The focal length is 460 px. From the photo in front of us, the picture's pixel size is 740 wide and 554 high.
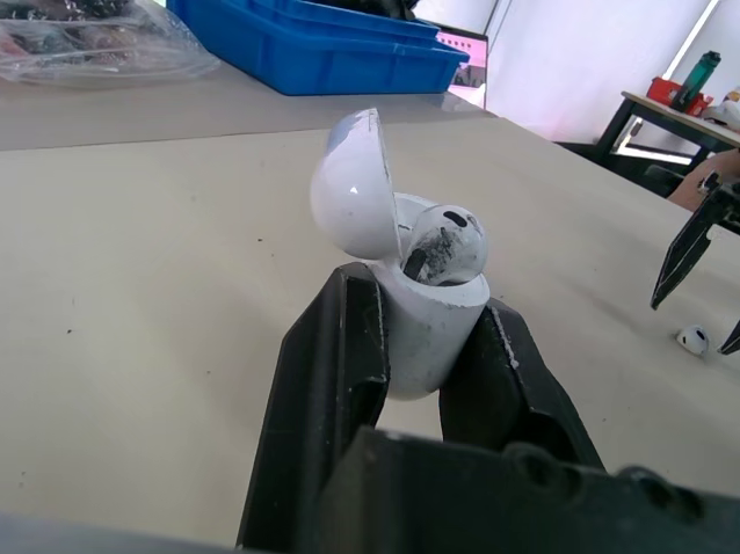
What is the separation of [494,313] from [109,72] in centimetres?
34.6

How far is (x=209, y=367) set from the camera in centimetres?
15.2

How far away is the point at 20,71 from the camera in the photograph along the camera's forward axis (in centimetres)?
27.5

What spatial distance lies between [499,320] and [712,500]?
0.111ft

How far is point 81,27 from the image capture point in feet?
1.01

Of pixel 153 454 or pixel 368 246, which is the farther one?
pixel 153 454

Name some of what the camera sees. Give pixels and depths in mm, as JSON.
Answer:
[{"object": "white earbud case", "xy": [428, 334], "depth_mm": 73}, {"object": "lid", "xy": [353, 183], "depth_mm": 67}]

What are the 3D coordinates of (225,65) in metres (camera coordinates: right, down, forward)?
(-0.144, -0.211, 0.451)

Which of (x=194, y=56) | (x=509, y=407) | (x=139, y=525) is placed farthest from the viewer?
(x=194, y=56)

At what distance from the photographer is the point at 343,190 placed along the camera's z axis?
6.7 cm

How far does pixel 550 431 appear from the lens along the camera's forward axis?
6.2cm

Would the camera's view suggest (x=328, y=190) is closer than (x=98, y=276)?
Yes

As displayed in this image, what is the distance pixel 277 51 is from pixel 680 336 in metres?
0.38

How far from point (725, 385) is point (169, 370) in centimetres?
28.4

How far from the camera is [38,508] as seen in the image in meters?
0.11

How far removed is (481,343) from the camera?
72 mm

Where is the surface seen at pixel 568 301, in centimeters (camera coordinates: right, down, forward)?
(12.0, 1.5, 27.4)

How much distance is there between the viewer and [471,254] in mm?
75
